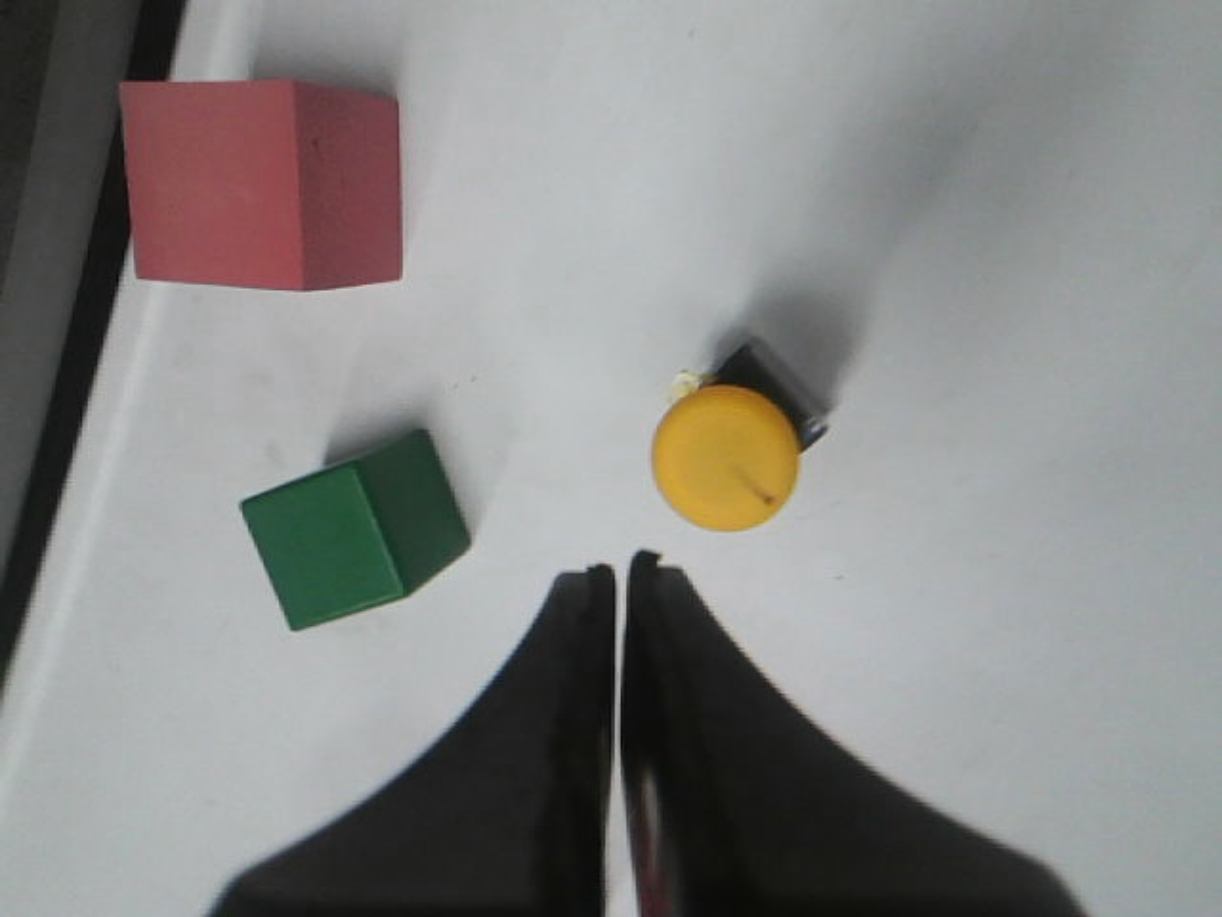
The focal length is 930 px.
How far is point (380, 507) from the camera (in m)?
0.30
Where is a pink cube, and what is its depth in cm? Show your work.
Location: (260, 180)
Edge pixels: (260, 81), (263, 287)
Span in pixels = √((263 - 260)² + (287 - 81)²) = 206 px
Real span ≈ 5.8 cm
Distance from the camera = focal length · real span / span in pixels = 930 · 5.8 / 206 = 26.2 cm
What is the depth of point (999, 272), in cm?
27.3
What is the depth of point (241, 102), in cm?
26.7
